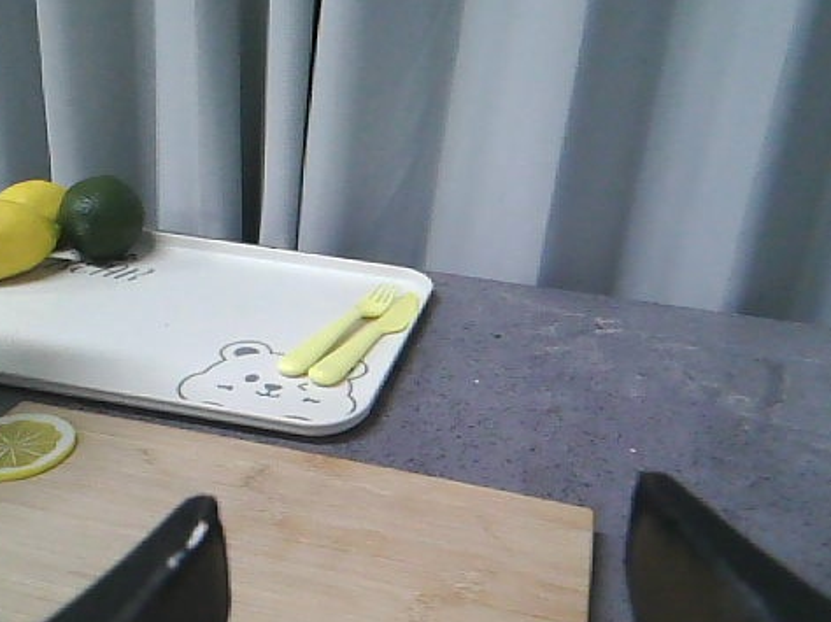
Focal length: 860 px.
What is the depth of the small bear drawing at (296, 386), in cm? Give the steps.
Actual span ≈ 10.3 cm
Endpoints: (205, 367), (352, 398)
Apparent span = √((352 - 205)² + (398 - 367)²) = 150 px
Depth = focal length · actual span / apparent span = 860 · 10.3 / 150 = 59.1 cm
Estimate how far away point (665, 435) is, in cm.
54.4
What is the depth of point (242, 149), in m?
0.799
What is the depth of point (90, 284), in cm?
68.2
